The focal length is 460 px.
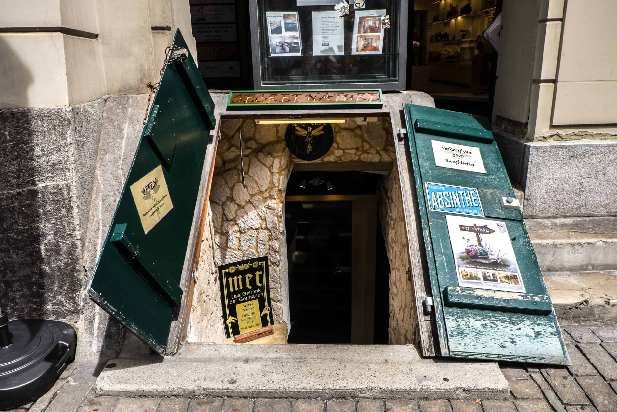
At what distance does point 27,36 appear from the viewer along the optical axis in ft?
10.9

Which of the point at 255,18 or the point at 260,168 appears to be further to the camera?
the point at 260,168

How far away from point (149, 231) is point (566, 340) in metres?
3.04

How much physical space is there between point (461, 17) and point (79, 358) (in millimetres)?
8189

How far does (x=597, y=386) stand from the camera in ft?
9.47

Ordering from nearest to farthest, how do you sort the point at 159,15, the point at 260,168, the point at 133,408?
the point at 133,408 → the point at 159,15 → the point at 260,168

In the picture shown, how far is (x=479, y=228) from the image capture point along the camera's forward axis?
3633mm

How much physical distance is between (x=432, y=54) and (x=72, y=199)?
7.74 meters

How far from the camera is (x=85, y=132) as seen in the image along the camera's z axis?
3.59 meters

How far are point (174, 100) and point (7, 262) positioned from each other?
1.65 m

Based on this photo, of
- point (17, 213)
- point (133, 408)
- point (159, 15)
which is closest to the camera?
point (133, 408)

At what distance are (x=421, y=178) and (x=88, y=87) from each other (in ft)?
9.35

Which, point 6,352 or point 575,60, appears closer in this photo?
point 6,352

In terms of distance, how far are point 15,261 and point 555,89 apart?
4751 mm

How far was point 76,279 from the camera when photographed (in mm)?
3342

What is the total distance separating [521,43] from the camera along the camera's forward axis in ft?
15.1

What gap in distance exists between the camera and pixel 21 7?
329cm

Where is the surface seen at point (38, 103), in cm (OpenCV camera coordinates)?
(-197, -75, 337)

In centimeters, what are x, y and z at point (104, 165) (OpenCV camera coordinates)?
(-163, -32, 370)

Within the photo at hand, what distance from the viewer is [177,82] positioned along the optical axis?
11.6ft

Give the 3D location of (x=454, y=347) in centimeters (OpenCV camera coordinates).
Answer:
(95, 92, 299)

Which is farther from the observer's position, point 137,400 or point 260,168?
point 260,168

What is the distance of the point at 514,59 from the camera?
187 inches
